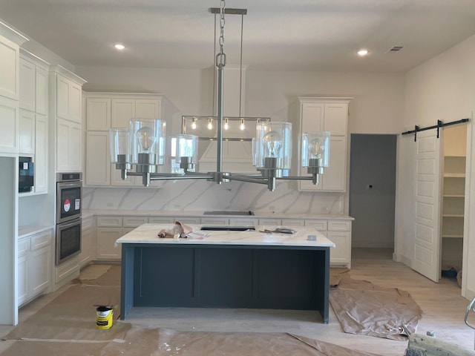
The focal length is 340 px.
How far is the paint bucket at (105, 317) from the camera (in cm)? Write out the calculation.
Opposite edges: (104, 305), (104, 329)
Physical size ≈ 23.0 cm
Size in pixels = 329 − 305 = 24 px
Depth = focal length × physical size ÷ size in pixels = 340 × 23.0 ÷ 24 = 325.8 cm
